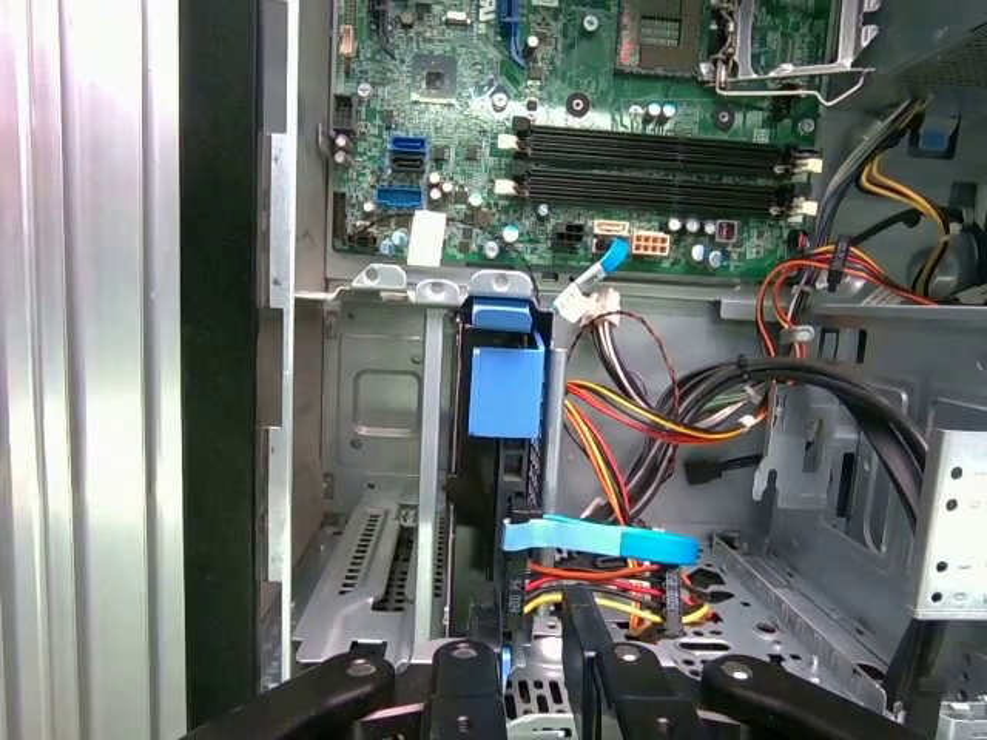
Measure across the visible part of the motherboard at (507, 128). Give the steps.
True size ~ 24.2 cm
Edges: (332, 119), (811, 144)
Size in the image = sqrt((811 - 332)**2 + (144 - 119)**2) = 480 px
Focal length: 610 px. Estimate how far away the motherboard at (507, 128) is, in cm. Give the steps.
Depth = focal length * true size / size in the image = 610 * 24.2 / 480 = 30.8 cm
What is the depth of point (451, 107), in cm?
30.0
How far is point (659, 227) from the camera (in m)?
0.309
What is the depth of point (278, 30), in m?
0.151
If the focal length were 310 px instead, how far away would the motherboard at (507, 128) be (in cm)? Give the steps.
Depth = focal length * true size / size in the image = 310 * 24.2 / 480 = 15.6 cm
